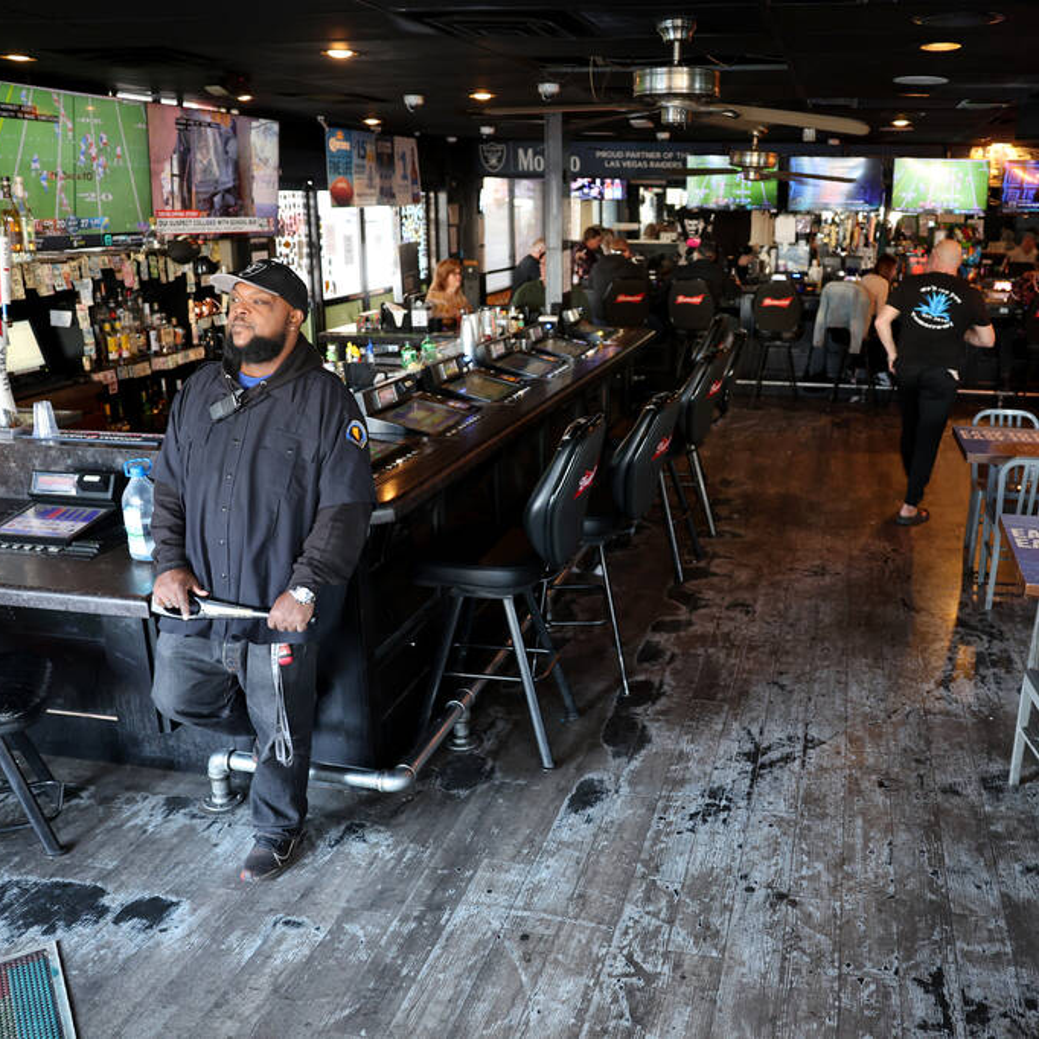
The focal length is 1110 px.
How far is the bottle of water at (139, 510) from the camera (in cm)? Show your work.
Endpoints: (137, 459), (138, 562)
Actual size ≈ 29.3 cm
Size in the image = sqrt((138 - 137)^2 + (562 - 459)^2) = 103 px
Depth = focal length * actual size / size in the image = 1110 * 29.3 / 103 = 315.8 cm
